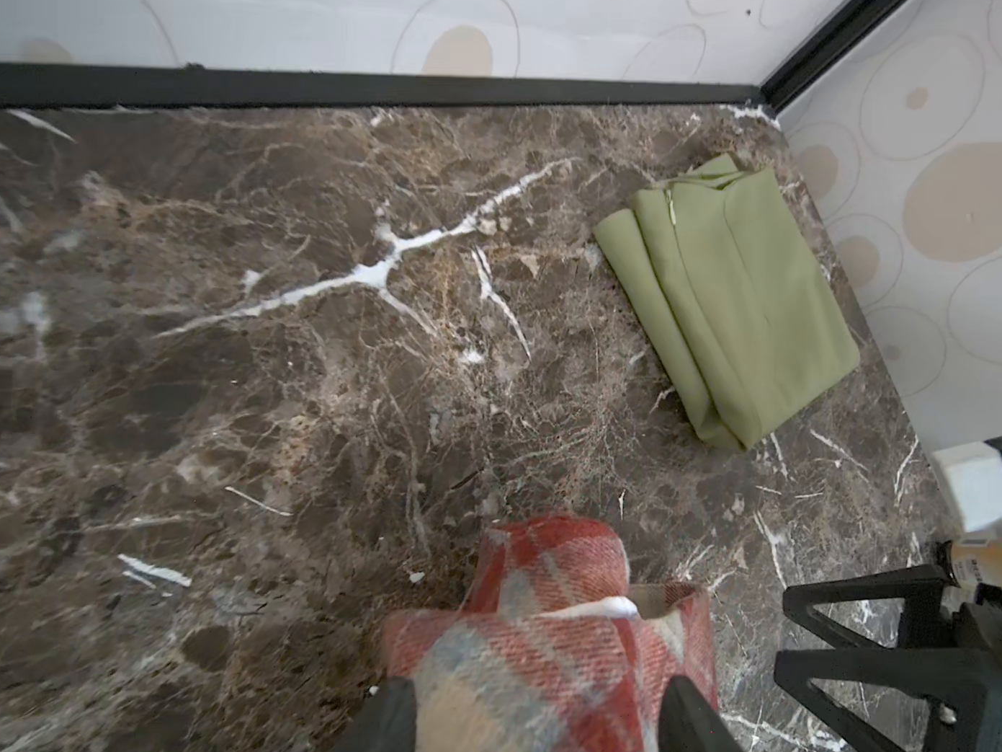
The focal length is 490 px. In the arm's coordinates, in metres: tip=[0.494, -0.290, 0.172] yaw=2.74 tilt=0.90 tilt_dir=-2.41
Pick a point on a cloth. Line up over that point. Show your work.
Cloth: at (717, 270)
Spot straight below the gripper: (440, 671)
Offset right in the image: about 0.226 m
Offset up in the image: about 0.244 m
Image right, in the arm's axes = (cos(yaw), sin(yaw)) = (cos(2.74), sin(2.74)) = (-0.920, 0.391)
Image up, in the arm's axes = (-sin(yaw), cos(yaw)) = (-0.391, -0.920)
Move = offset right * image right + offset up * image up = 0.226 * (-0.920, 0.391) + 0.244 * (-0.391, -0.920) = (-0.303, -0.136) m
New position = tip + move = (0.494, -0.290) + (-0.303, -0.136) = (0.191, -0.426) m
Distance to move = sqrt((-0.303)^2 + (-0.136)^2) = 0.332 m
Lined up already (within 0.02 m)? 0.332 >= 0.02, so no
